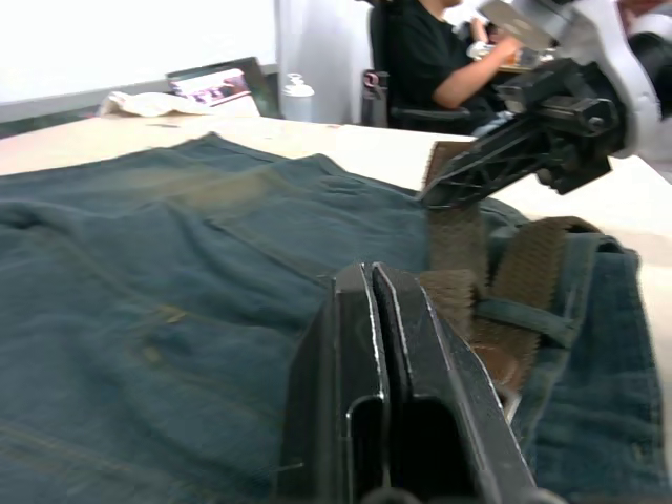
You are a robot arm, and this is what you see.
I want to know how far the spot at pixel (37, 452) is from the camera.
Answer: 14.4 centimeters
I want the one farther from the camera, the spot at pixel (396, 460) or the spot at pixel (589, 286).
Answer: the spot at pixel (589, 286)
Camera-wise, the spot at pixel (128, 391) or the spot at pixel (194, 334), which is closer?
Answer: the spot at pixel (128, 391)
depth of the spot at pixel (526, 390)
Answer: 16.3 centimeters
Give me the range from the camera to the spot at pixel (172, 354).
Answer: 18.6 centimeters
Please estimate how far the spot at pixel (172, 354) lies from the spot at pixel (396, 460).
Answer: 15.1 centimeters
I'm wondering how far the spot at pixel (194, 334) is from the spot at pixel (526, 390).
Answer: 15.0 centimeters
